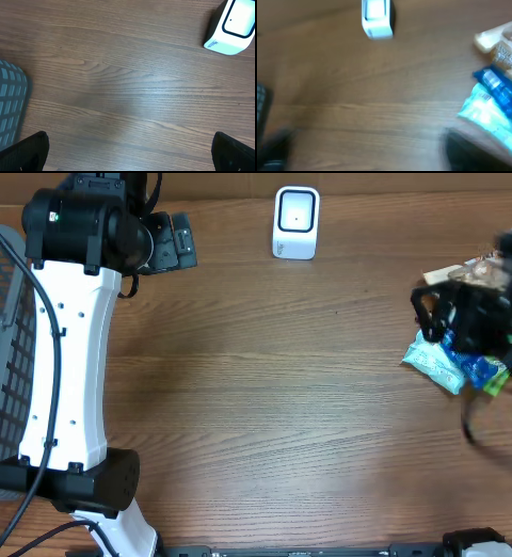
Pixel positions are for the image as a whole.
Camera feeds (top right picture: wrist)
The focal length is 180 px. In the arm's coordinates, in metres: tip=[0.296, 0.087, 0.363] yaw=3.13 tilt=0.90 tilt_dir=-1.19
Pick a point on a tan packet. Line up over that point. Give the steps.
Tan packet: pixel (505, 56)
Going straight down, the gripper lands at: (435, 141)
Offset right in the image ≈ 0.165 m
Offset up in the image ≈ 0.169 m
Image right, in the arm's axes = (cos(yaw), sin(yaw)) = (cos(3.13), sin(3.13)) = (-1.000, 0.012)
Image up, in the arm's axes = (-sin(yaw), cos(yaw)) = (-0.012, -1.000)
Move = offset right × image right + offset up × image up = 0.165 × (-1.000, 0.012) + 0.169 × (-0.012, -1.000) = (-0.167, -0.167) m
Target = tip + move = (0.296, 0.087) + (-0.167, -0.167) = (0.129, -0.080) m
Distance to move = √((-0.167)² + (-0.167)²) = 0.236 m
Lined up already (within 0.02 m)? 0.236 ≥ 0.02, so no
